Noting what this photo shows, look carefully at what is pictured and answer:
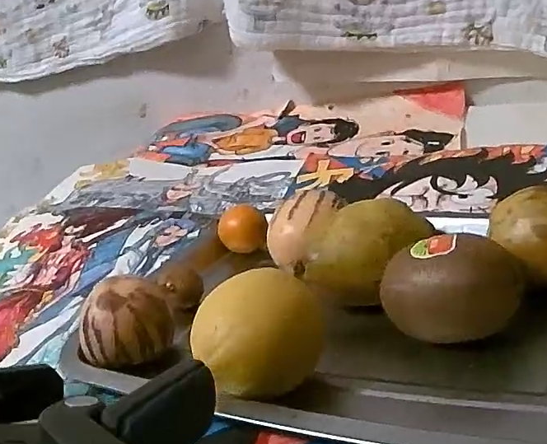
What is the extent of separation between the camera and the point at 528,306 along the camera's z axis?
28.7 centimetres

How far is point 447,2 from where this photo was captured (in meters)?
0.589

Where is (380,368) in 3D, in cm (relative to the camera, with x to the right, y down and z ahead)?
(4.8, 6.8, 27.6)

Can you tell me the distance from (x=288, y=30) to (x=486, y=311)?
0.446 metres

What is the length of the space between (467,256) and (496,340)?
4.9 centimetres

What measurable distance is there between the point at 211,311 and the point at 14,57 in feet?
2.365

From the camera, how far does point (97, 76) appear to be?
0.803m

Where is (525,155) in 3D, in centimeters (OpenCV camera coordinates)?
(21.0, -5.7, 48.5)

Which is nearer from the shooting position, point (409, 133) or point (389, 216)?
point (389, 216)

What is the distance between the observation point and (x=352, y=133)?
63.8cm

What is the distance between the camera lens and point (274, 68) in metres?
0.690

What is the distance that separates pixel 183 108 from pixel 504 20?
1.344 ft

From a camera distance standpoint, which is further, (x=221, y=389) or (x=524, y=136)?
(x=524, y=136)

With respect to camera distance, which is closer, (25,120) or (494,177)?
(494,177)

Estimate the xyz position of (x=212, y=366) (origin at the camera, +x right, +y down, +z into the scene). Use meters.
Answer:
(-0.026, 0.058, 0.246)

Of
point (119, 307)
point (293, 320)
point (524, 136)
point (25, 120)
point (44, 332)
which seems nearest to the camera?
point (293, 320)

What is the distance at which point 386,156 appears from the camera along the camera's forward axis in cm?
55.1

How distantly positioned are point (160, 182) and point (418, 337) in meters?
0.375

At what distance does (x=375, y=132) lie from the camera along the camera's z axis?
627 mm

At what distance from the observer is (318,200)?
0.356 m

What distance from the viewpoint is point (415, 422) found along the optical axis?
235 mm

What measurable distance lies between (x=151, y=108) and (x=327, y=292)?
0.550m

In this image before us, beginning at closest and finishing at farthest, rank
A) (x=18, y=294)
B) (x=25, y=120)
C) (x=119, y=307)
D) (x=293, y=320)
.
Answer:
1. (x=293, y=320)
2. (x=119, y=307)
3. (x=18, y=294)
4. (x=25, y=120)
